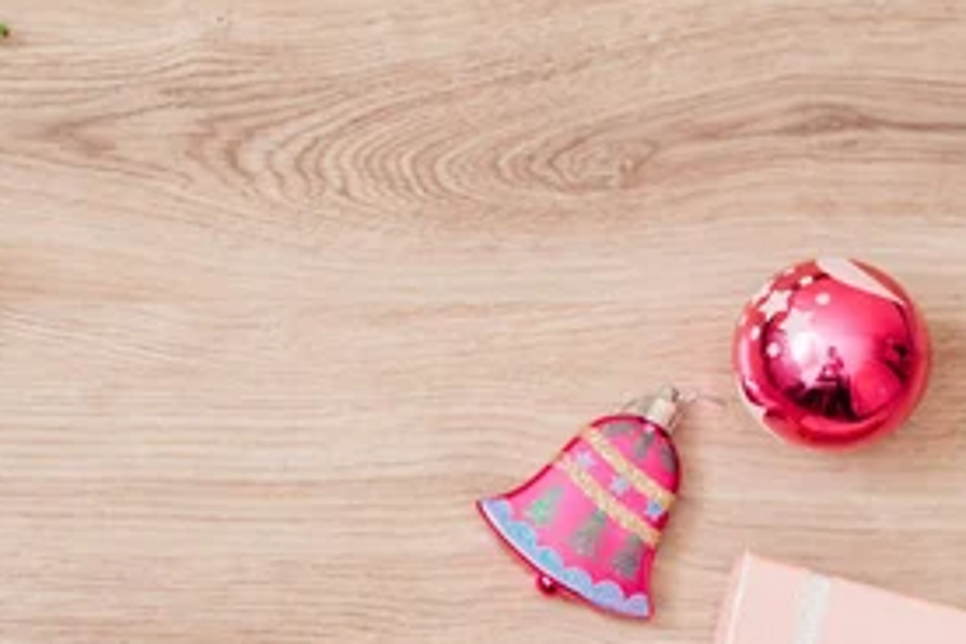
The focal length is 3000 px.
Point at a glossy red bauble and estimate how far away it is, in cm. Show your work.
Position in the image: (831, 355)
Opposite edges: (736, 365), (929, 341)
Span in pixels = sqrt((929 - 736)^2 + (365 - 341)^2) = 194 px
Actual span ≈ 5.6 cm
Distance = focal length * actual span / span in pixels = 3000 * 5.6 / 194 = 86.6 cm
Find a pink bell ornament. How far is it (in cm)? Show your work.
Position in the image: (600, 509)
Opposite edges: (547, 593), (673, 390)
Span in pixels = sqrt((673 - 547)^2 + (593 - 390)^2) = 239 px
Actual span ≈ 7.2 cm
Distance = focal length * actual span / span in pixels = 3000 * 7.2 / 239 = 90.4 cm
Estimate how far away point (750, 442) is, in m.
0.91
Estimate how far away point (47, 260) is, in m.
0.92
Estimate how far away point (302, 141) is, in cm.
92.2
